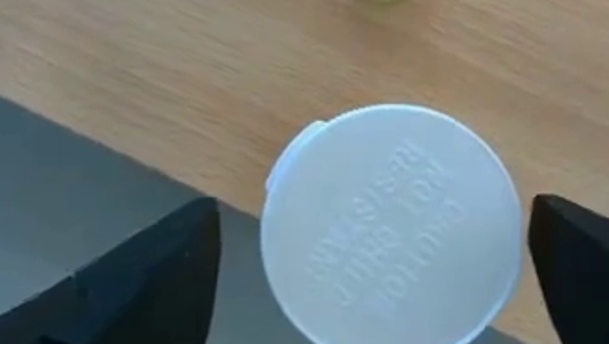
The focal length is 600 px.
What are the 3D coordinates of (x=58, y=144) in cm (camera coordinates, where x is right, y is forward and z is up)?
(-8.6, 21.6, 1.0)

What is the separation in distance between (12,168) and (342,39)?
0.130 meters

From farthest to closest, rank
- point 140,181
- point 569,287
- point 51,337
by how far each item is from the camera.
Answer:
1. point 140,181
2. point 569,287
3. point 51,337

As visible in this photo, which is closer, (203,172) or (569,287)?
(569,287)

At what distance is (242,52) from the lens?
0.550 ft

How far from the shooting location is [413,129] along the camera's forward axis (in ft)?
0.321

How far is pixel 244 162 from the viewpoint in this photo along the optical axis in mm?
170

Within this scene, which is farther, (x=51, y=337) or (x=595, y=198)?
(x=595, y=198)

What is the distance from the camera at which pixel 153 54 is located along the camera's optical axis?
0.169 meters

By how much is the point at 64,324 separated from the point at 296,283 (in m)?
0.042

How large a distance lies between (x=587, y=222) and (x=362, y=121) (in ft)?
0.124

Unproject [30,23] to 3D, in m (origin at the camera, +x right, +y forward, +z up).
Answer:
(-0.077, 0.171, 0.042)

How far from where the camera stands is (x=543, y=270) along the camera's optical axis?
0.335 ft

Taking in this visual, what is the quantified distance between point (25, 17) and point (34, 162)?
0.063m

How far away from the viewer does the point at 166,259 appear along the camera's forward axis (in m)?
0.082

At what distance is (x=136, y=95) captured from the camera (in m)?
0.171

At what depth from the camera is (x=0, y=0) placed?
171mm

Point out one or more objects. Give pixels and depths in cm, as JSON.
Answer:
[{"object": "white-capped bottle", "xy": [390, 233], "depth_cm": 10.0}]
